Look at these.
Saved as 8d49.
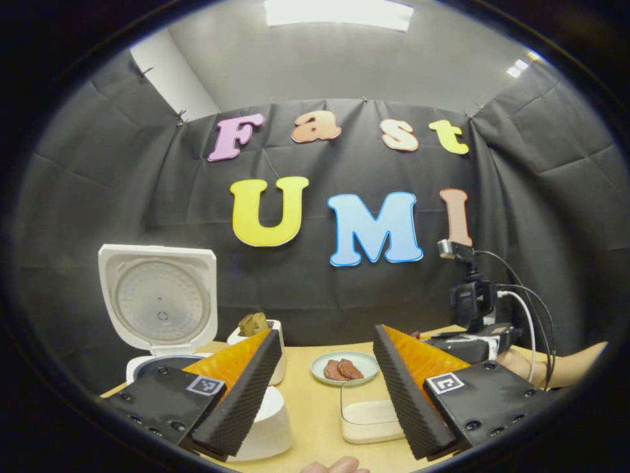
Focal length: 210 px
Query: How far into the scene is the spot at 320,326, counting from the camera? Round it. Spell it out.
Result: Seventy-nine centimetres
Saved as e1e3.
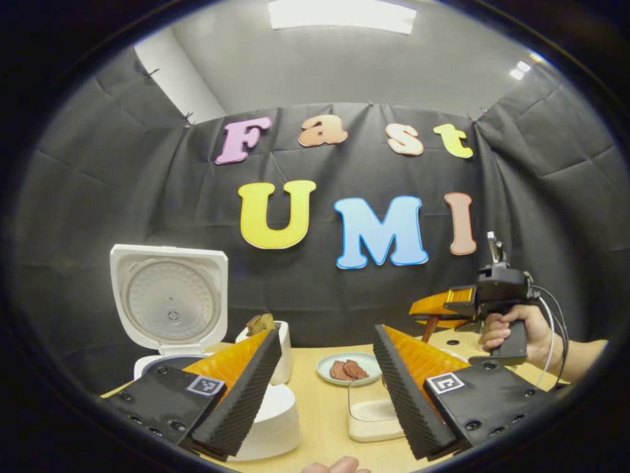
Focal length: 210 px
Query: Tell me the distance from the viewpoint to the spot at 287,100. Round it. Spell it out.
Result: Two hundred four centimetres
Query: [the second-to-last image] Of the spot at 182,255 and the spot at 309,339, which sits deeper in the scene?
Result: The spot at 309,339
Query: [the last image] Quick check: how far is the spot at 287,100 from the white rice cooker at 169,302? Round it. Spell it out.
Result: Two hundred sixty-six centimetres
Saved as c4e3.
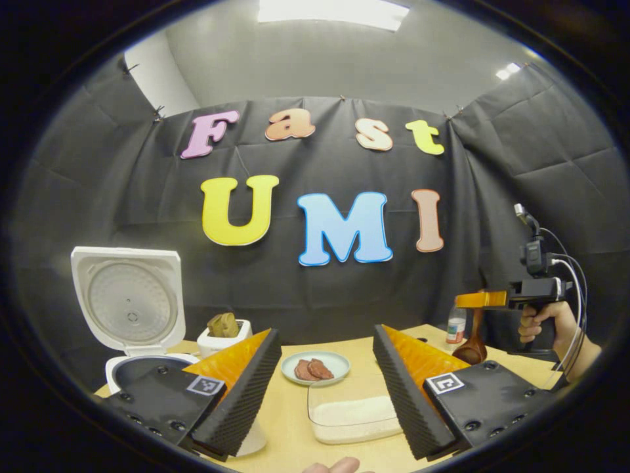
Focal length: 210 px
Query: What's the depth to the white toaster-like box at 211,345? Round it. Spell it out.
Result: Forty-four centimetres
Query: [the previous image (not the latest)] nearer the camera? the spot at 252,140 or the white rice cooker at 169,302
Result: The white rice cooker at 169,302
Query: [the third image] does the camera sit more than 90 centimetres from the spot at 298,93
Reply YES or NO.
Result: YES
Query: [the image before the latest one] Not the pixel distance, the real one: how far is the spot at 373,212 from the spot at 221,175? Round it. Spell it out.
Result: Seventy-seven centimetres
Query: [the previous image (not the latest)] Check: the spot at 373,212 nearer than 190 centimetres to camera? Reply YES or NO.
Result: YES
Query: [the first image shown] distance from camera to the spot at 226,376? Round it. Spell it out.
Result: Eight centimetres
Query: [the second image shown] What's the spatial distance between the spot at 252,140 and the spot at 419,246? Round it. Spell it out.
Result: One hundred two centimetres
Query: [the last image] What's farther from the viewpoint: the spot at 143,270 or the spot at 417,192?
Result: The spot at 417,192
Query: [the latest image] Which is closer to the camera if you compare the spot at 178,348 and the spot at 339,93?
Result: The spot at 178,348
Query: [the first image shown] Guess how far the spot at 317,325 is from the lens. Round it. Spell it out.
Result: Seventy-nine centimetres
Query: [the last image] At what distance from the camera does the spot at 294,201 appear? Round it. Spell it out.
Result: Eighty-six centimetres
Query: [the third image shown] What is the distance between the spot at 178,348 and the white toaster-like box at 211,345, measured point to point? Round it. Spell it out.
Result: Forty-two centimetres
